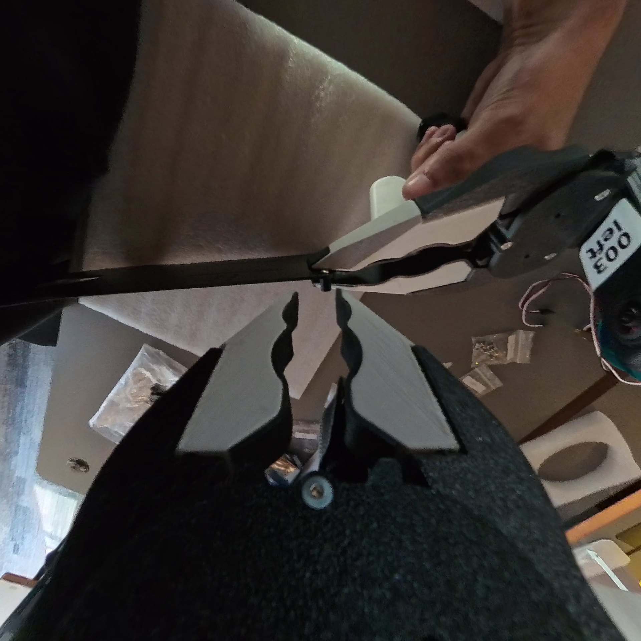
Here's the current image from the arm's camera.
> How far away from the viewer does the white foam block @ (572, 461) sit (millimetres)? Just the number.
361
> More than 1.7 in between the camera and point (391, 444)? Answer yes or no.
yes
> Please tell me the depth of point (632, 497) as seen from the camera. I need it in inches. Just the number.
30.2
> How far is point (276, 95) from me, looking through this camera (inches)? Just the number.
8.7
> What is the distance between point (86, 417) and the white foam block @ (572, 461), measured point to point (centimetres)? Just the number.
68.1
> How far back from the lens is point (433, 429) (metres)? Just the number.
0.067
